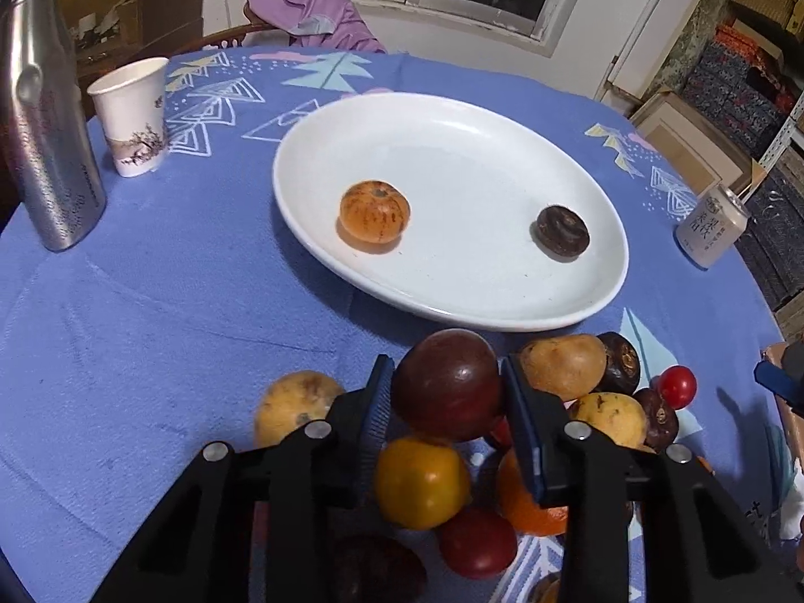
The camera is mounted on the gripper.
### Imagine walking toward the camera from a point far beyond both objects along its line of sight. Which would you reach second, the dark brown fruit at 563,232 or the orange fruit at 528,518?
the orange fruit

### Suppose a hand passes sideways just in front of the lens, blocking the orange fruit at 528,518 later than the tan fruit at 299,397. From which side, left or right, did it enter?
left

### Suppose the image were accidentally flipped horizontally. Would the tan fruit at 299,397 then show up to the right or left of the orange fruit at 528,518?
right

